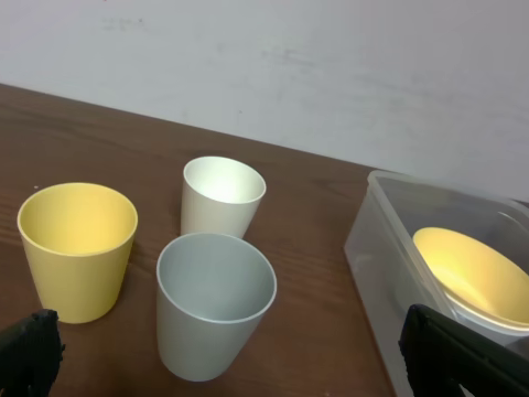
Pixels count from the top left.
the yellow bowl at <484, 281> lateral position vs fingertips: Right by 261 millimetres
the container at <409, 204> distance (gripper tips): 346 millimetres
